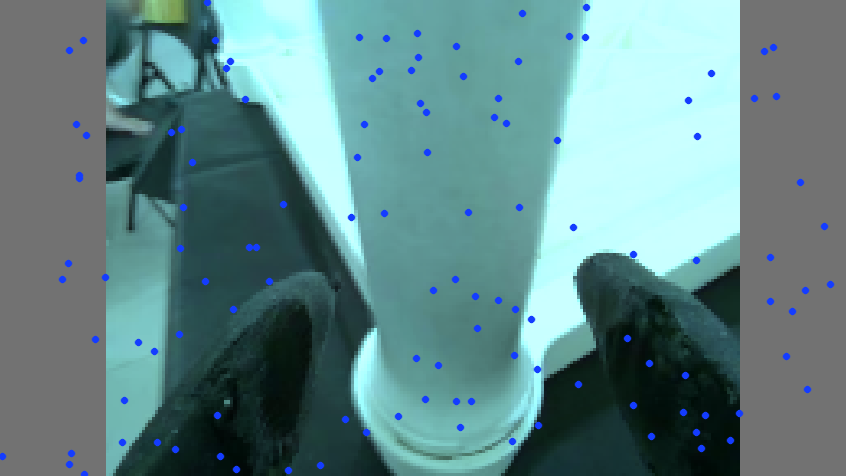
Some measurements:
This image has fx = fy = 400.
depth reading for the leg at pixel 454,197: 0.061 m.
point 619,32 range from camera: 0.336 m.
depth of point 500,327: 0.086 m.
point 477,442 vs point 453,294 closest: Point 453,294.
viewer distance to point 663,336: 0.068 m.
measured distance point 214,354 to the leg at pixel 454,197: 0.046 m.
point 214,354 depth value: 0.065 m.
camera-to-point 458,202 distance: 0.061 m.
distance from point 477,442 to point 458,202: 0.066 m.
